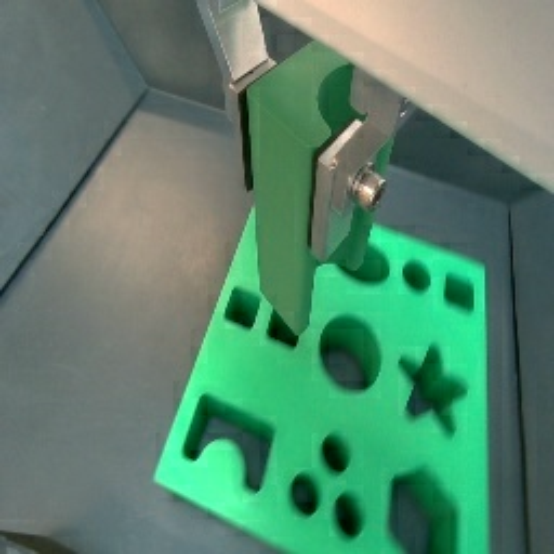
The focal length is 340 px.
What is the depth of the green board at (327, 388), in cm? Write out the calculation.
Physical size ≈ 23.6 cm
Opposite edges: (192, 375), (485, 404)
Size in the image = √((485 − 192)² + (404 − 375)²) = 294 px
Depth = focal length × physical size / size in the image = 340 × 23.6 / 294 = 27.3 cm
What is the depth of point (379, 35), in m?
0.072
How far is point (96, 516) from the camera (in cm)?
27.2
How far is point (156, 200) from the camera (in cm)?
41.2
